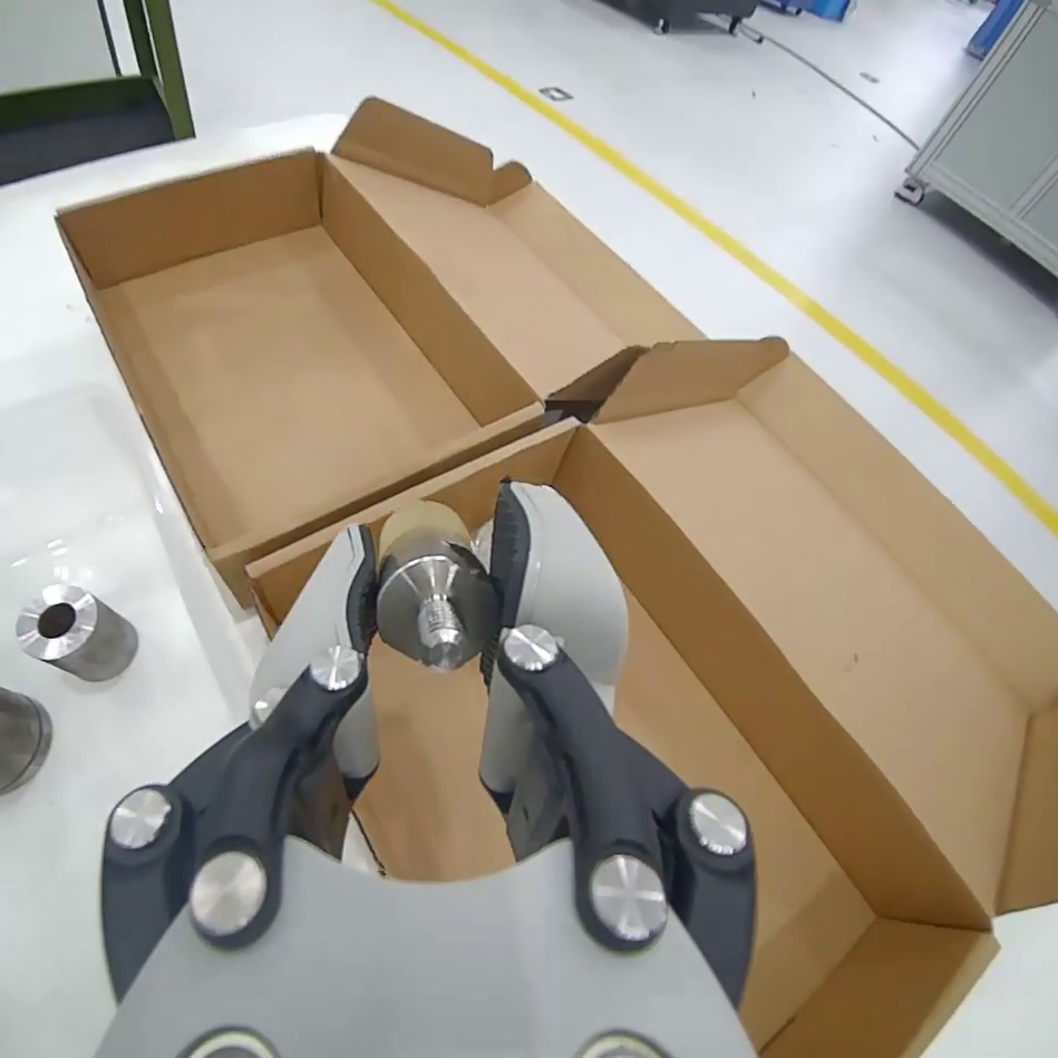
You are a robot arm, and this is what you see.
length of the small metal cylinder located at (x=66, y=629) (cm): 5.7
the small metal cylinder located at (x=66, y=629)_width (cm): 3.8
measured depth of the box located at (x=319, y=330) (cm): 42.2
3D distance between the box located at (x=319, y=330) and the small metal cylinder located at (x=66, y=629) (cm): 27.5
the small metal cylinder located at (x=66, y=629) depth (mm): 262
